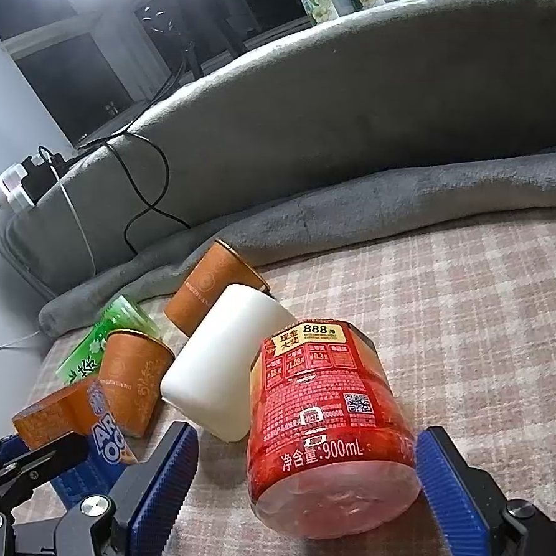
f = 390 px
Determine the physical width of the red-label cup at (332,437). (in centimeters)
roughly 7.3 cm
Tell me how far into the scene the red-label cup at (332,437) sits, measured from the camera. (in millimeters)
roughly 149 mm
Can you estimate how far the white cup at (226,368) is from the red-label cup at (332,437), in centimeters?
roughly 11.3 cm
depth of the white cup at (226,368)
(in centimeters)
roughly 24.2 cm
